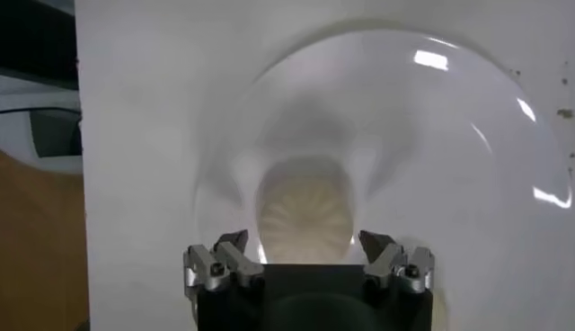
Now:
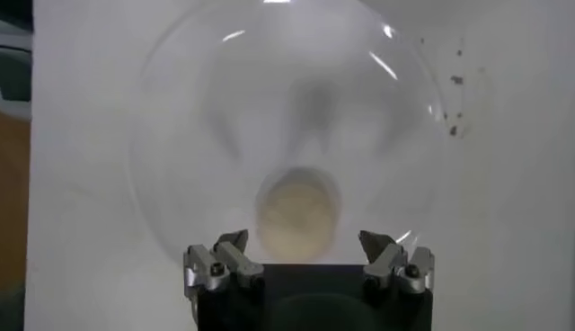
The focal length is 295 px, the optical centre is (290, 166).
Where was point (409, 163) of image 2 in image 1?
[517, 217]
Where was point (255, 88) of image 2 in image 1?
[332, 150]
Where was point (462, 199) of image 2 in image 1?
out of view
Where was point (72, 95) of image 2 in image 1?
[129, 180]
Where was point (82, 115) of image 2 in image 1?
[142, 201]
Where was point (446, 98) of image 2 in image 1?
[554, 136]
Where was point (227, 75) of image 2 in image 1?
[300, 139]
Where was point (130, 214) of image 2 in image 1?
hidden
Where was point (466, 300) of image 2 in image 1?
out of view
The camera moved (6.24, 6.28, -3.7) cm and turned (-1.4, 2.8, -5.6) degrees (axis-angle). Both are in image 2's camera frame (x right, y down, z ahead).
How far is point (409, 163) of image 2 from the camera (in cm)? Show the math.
Match in image 1: (517, 217)
Lens distortion: small
With the camera's turn undone = (517, 217) rotated by (1.4, -2.8, 5.6) degrees = (489, 228)
Parallax in x = 489 - 409 = 80 px
Pixels from centre = 489 - 290 = 199 px
Depth = (focal length * move right - pixels from centre * move ahead) / parallax = (295 * 6.24 - 199 * (-3.7)) / 80 = (1840.8 - (-736.3)) / 80 = 2577.1 / 80 = 32.2 cm
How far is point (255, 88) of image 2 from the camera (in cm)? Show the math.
Match in image 1: (332, 150)
Lens distortion: small
With the camera's turn undone = (332, 150) rotated by (1.4, -2.8, 5.6) degrees = (319, 146)
Parallax in x = 319 - 255 = 64 px
Pixels from centre = 319 - 290 = 29 px
Depth = (focal length * move right - pixels from centre * move ahead) / parallax = (295 * 6.24 - 29 * (-3.7)) / 64 = (1840.8 - (-107.3)) / 64 = 1948.1 / 64 = 30.4 cm
